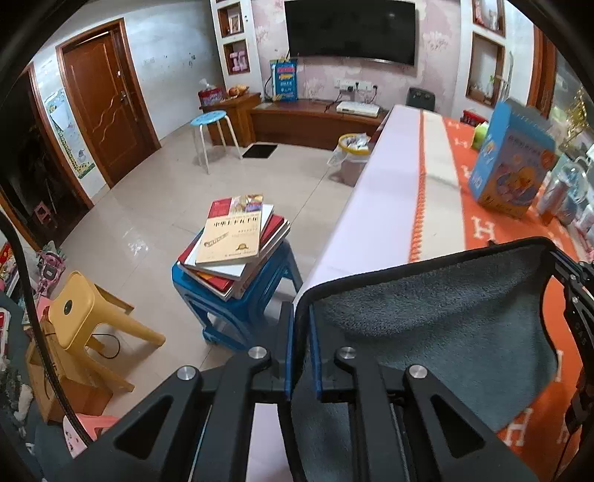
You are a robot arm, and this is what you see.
Input: Camera-to-point at (x=309, y=257) range in centimetres?
Output: 118.8 centimeters
Input: How far apart, point to point, are the point at (x=261, y=364) and the point at (x=131, y=367) in centimetres?
Output: 126.4 centimeters
Input: Which sits in front relative to the camera, the point at (x=441, y=350) or the point at (x=268, y=364)?
Output: the point at (x=268, y=364)
